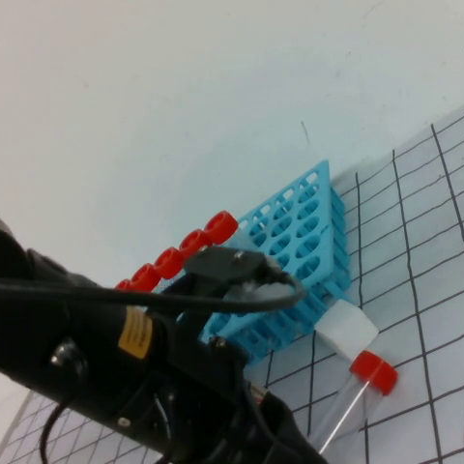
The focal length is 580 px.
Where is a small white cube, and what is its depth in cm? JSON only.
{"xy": [343, 328], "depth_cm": 40.2}
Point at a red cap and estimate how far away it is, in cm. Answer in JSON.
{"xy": [369, 367], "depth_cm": 37.0}
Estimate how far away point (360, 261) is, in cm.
48.5
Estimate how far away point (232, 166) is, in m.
0.608
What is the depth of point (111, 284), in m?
0.715
